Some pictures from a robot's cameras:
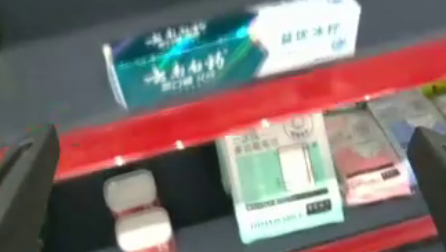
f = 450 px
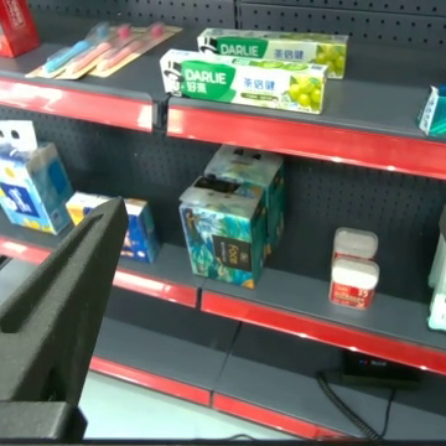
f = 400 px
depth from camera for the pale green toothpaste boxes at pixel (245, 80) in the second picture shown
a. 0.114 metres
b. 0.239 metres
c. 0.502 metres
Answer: c
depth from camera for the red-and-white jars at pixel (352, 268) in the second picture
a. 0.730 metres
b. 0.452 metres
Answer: a
